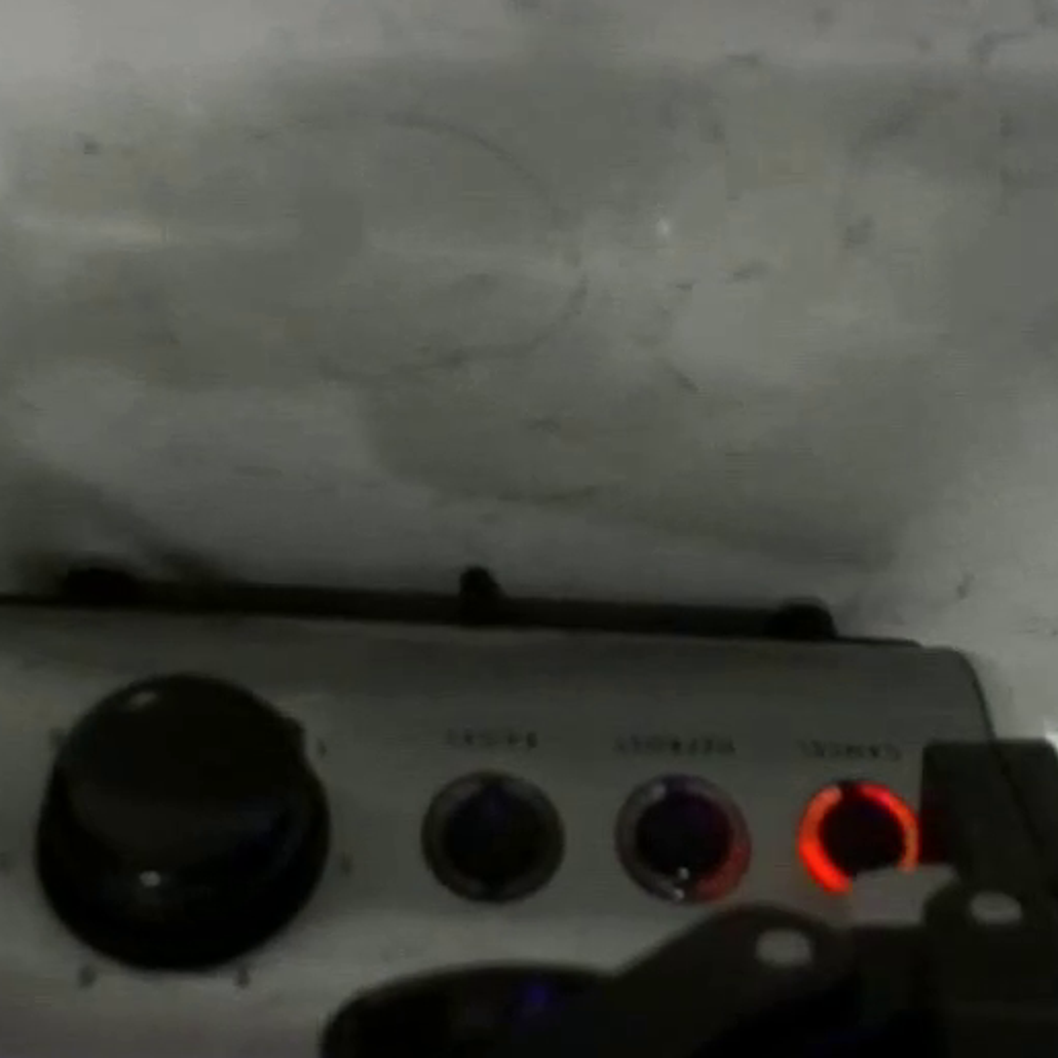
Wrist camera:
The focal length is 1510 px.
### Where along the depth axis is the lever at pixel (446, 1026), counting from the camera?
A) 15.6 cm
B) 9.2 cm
A)

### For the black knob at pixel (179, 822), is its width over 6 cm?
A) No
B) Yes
A)

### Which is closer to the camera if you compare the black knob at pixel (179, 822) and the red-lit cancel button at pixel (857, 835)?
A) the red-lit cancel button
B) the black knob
B)

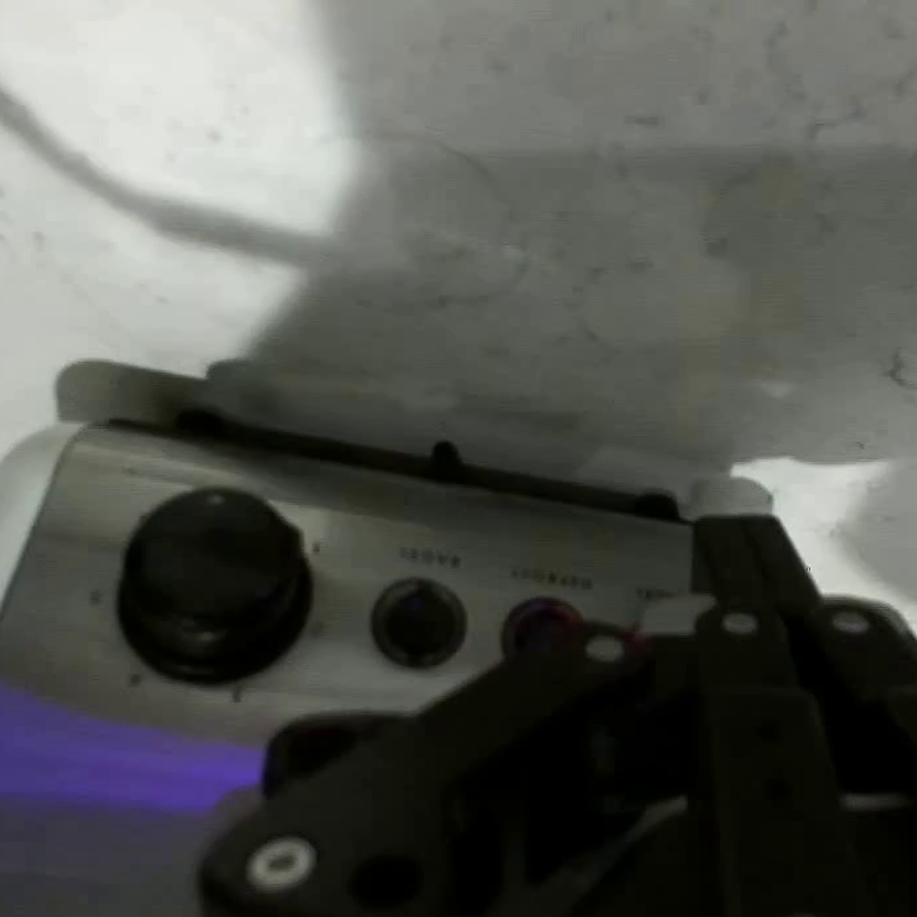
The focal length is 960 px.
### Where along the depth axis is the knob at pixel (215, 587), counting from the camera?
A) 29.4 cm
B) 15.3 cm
B)

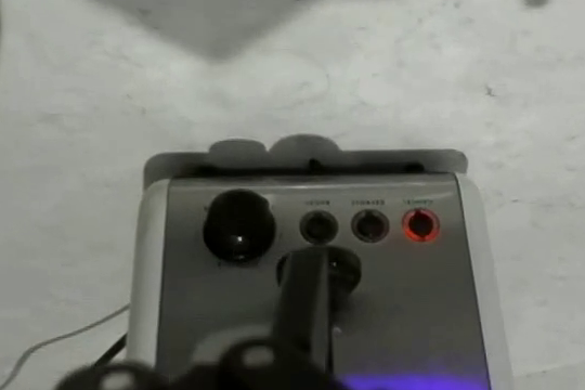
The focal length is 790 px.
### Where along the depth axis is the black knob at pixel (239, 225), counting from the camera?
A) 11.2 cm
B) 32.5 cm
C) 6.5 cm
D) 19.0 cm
B)

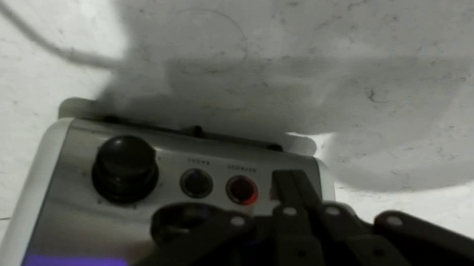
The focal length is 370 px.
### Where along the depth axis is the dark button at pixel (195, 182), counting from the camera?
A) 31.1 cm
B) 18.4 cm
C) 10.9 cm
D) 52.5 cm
B)

